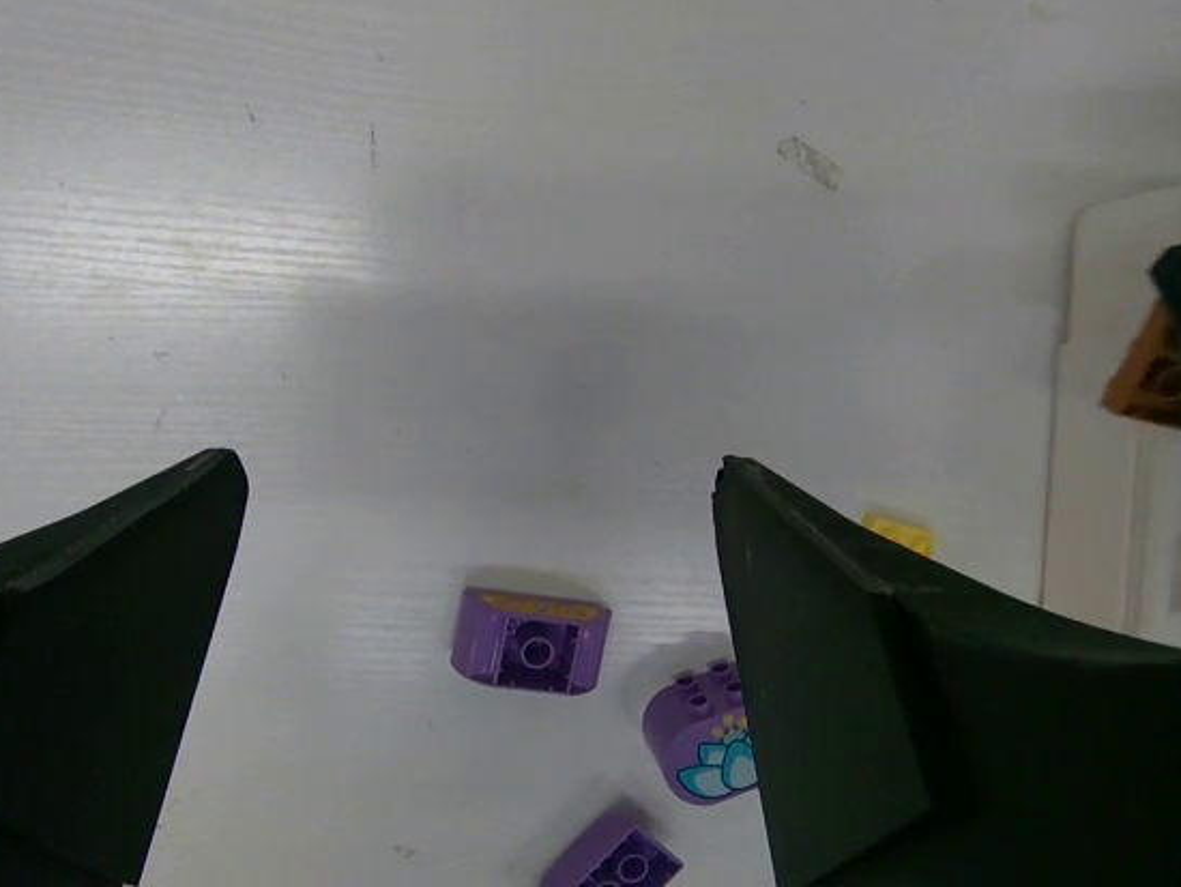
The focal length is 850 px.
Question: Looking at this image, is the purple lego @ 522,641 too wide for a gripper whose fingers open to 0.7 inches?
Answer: Yes

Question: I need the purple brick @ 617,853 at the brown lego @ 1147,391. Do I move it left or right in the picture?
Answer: Right

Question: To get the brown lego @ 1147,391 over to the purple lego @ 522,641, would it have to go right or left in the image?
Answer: Left

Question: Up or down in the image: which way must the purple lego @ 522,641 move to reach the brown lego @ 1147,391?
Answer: Up

